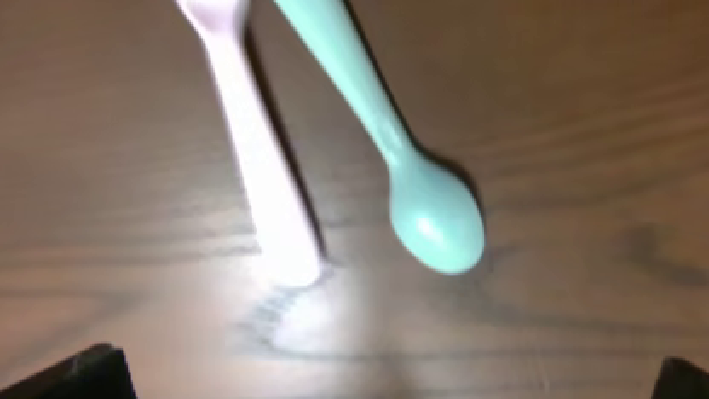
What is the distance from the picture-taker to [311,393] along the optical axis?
259 mm

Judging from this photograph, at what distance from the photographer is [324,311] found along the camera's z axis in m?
0.242

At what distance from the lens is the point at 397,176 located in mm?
213

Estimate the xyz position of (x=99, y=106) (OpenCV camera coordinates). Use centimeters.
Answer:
(-9.5, -3.5, 21.0)

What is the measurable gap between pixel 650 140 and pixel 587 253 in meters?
0.052

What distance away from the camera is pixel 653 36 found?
194 mm

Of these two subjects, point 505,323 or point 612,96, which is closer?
point 612,96

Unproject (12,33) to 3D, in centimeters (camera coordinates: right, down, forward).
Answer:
(-12.1, -5.9, 20.2)

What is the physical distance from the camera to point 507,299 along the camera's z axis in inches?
9.34

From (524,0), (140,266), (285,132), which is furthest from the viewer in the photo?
(140,266)

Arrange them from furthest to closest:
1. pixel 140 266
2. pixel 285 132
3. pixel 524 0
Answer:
pixel 140 266 > pixel 285 132 > pixel 524 0

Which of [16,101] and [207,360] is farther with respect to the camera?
[207,360]

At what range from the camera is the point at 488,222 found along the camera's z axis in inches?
8.81

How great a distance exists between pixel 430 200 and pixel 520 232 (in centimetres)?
4.3

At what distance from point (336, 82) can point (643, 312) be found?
0.548 feet

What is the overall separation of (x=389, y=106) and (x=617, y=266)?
0.395ft

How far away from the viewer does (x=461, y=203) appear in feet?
0.705

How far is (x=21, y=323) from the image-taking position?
248 millimetres

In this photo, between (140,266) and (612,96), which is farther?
(140,266)

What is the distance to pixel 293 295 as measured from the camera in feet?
0.786

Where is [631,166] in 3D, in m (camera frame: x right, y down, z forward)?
(0.109, -0.013, 0.212)

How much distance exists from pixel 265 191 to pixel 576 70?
12.5cm

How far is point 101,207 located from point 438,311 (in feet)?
0.479
